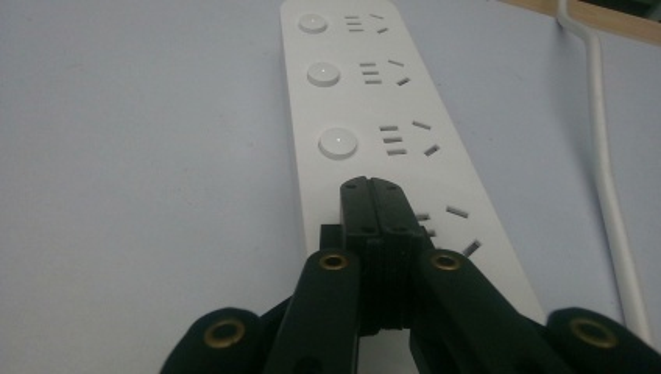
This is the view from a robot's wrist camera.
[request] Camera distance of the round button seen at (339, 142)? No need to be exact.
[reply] About 131 mm.
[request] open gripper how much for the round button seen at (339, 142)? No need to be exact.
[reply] I'd estimate 14 mm.
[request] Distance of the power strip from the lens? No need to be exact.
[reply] Approximately 140 mm.
